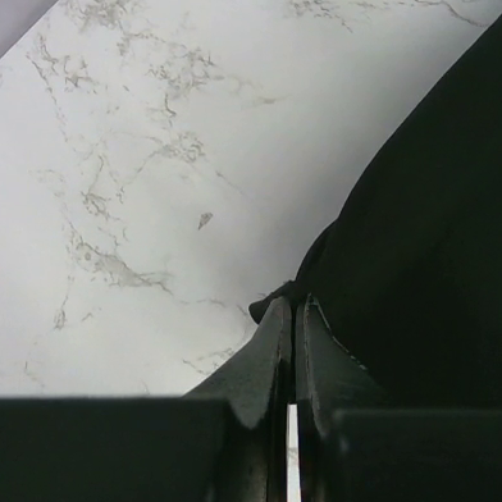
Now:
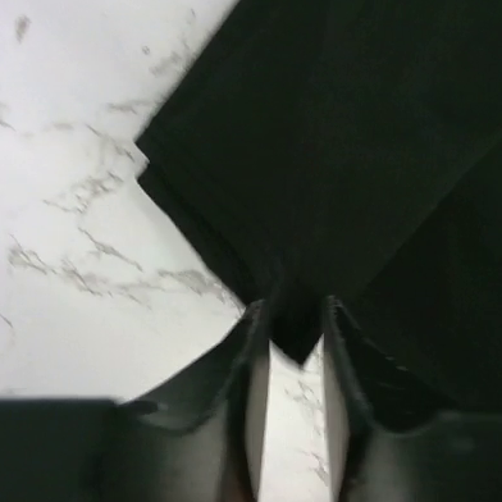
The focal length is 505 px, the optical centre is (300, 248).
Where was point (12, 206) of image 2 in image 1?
[151, 357]
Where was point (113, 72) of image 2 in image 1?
[271, 269]
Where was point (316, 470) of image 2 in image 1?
out of view
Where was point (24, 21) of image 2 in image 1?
[208, 215]
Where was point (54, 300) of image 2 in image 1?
hidden
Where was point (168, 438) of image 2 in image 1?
on the gripper
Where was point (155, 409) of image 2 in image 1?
on the gripper
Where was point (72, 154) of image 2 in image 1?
[218, 326]
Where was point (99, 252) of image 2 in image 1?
hidden
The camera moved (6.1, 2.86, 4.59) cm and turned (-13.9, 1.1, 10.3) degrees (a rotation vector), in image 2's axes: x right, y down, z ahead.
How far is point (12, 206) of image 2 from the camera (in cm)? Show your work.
Match in image 1: (151, 357)
Lens distortion: small
Without the rotation = (151, 357) rotated by (13.9, -1.1, -10.3) degrees = (155, 259)
Disparity in x = 155 - 12 = 143 px
Pixels from centre = 155 - 300 = -145 px
Depth = (focal length * move right - pixels from centre * move ahead) / disparity = (505 * 6.1 - (-145) * 4.59) / 143 = (3080.5 - (-665.55)) / 143 = 3746.05 / 143 = 26.2 cm
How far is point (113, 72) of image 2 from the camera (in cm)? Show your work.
Match in image 1: (271, 269)
Lens distortion: small
Without the rotation = (271, 269) rotated by (13.9, -1.1, -10.3) degrees = (254, 152)
Disparity in x = 254 - 113 = 141 px
Pixels from centre = 254 - 300 = -46 px
Depth = (focal length * move right - pixels from centre * move ahead) / disparity = (505 * 6.1 - (-46) * 4.59) / 141 = (3080.5 - (-211.14)) / 141 = 3291.64 / 141 = 23.3 cm
